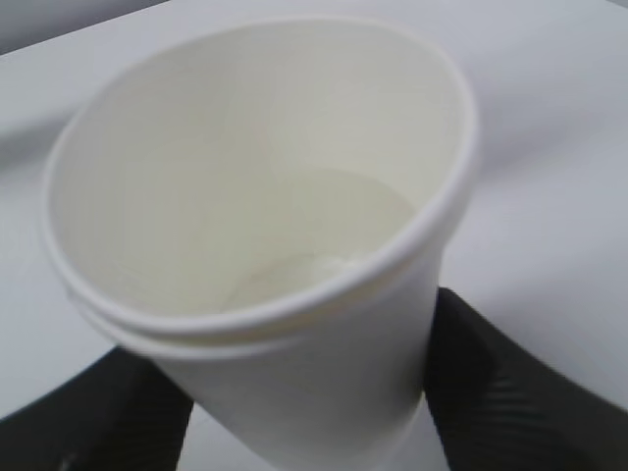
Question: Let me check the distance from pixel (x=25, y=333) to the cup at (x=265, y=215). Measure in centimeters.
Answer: Somewhere around 21.1 cm.

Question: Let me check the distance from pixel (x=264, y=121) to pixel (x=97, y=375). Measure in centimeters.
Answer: Somewhere around 6.6 cm.

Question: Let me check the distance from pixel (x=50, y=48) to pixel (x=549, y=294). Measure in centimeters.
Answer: Somewhere around 66.3 cm.

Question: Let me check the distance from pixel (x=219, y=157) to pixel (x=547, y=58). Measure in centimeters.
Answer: Somewhere around 35.0 cm.

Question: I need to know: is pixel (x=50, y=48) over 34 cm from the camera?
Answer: Yes

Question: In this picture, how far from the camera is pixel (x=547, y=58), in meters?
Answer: The camera is 0.381 m from pixel (x=547, y=58).

